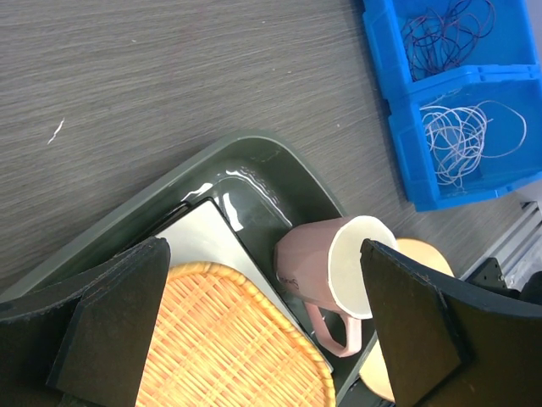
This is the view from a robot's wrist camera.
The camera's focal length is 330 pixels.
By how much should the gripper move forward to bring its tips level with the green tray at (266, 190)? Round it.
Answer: Something like 16 centimetres.
